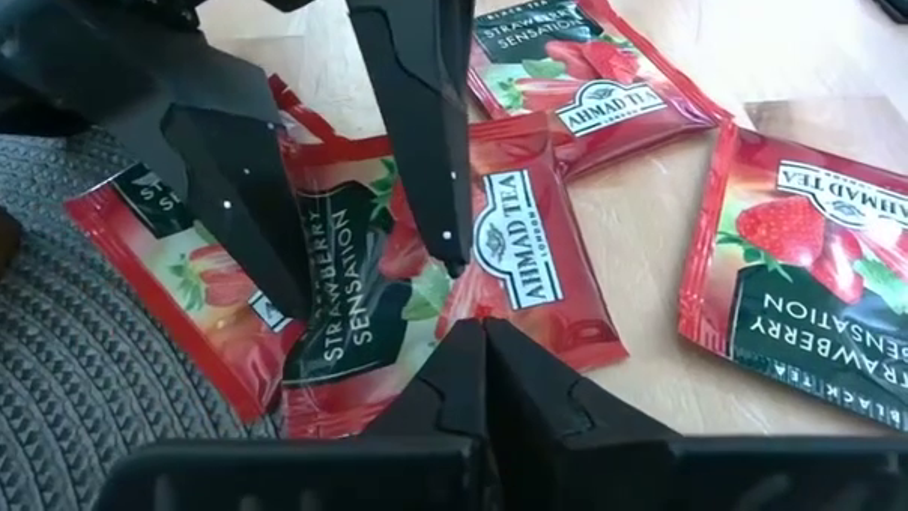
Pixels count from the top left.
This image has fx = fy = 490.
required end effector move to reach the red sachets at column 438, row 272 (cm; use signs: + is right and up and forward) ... (-0.9, 1.3, 0.2)
